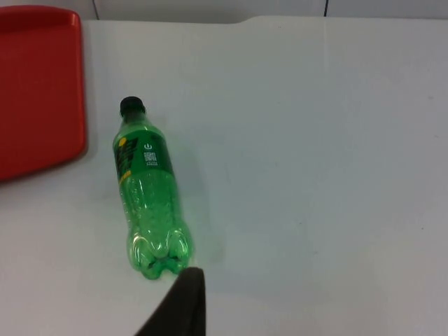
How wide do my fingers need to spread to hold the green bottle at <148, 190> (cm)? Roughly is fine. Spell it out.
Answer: six centimetres
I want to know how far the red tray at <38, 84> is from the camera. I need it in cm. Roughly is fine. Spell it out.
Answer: sixty-two centimetres
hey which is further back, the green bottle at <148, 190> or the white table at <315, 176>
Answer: the white table
